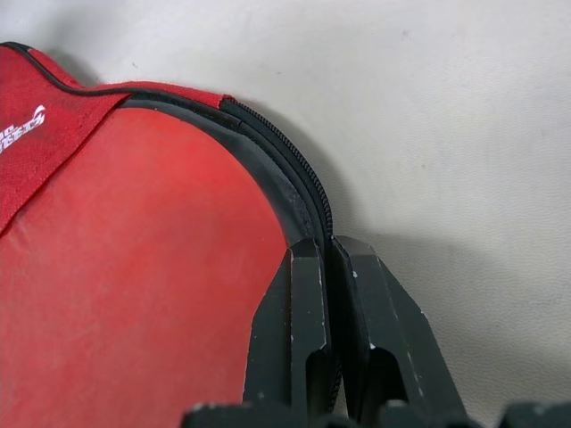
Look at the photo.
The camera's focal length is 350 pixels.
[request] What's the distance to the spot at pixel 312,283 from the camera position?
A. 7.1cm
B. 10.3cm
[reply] A. 7.1cm
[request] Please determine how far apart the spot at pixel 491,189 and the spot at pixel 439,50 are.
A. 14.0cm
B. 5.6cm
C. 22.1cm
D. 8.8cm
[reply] B. 5.6cm
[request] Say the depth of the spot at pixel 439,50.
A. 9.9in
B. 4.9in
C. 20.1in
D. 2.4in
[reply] B. 4.9in
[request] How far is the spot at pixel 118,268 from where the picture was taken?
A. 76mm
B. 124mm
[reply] B. 124mm
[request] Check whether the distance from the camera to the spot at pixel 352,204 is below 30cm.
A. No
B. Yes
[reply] B. Yes
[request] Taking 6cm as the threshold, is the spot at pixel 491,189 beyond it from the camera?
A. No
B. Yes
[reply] B. Yes
